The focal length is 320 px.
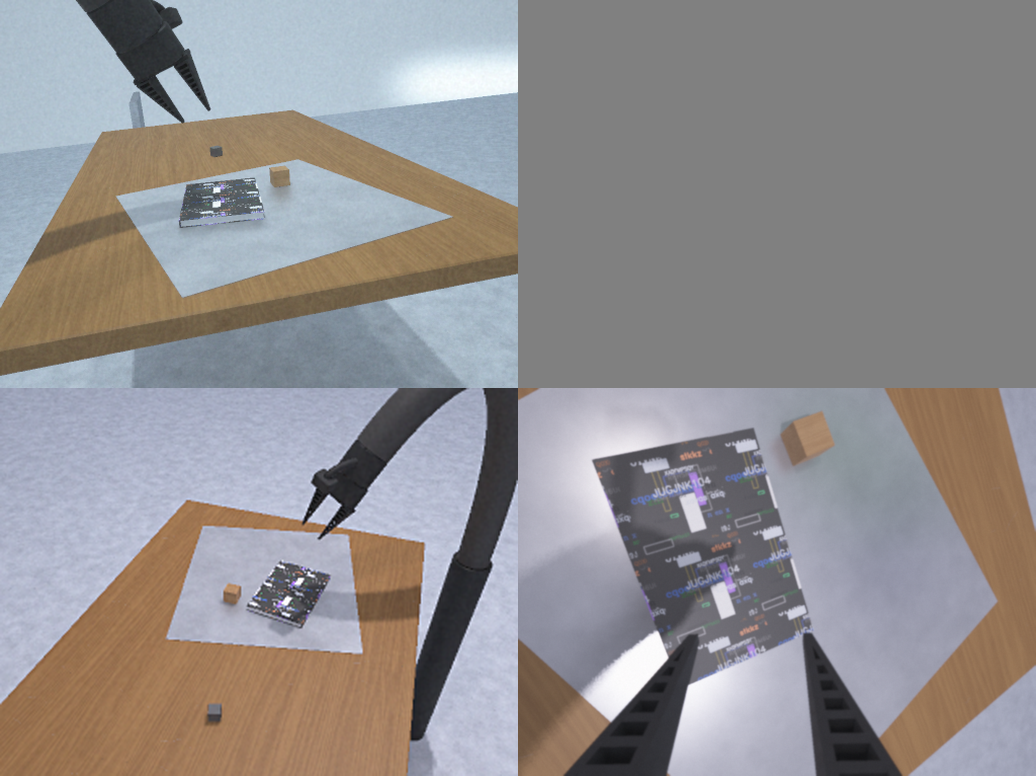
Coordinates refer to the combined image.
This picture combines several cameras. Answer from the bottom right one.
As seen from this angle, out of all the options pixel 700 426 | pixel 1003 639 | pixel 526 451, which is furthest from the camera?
pixel 1003 639

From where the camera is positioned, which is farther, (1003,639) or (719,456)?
(1003,639)

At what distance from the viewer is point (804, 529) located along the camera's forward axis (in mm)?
296

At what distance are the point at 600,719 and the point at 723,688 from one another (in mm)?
95

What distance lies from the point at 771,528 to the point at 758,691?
14.6 centimetres

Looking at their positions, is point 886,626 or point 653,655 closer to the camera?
point 653,655

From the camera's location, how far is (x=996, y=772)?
139.9cm

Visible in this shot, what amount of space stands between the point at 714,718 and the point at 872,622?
0.18 m

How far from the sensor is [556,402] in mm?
224

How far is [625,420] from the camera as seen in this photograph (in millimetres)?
240

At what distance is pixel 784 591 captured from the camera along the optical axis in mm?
280

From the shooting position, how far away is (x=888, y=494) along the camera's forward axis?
32.7 cm

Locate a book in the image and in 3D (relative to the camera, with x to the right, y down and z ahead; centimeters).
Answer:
[707,546], at (-5.5, -2.8, 25.5)

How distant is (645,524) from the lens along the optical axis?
0.24 metres

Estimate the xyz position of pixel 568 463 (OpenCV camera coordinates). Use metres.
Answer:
(-0.148, -0.084, 0.229)

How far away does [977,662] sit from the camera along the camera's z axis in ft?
1.28

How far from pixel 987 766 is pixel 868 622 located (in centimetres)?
151.9

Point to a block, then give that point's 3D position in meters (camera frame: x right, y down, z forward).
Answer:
(807,438), at (0.025, -0.116, 0.261)

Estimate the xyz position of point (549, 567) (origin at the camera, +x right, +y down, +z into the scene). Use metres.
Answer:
(-0.161, -0.010, 0.228)
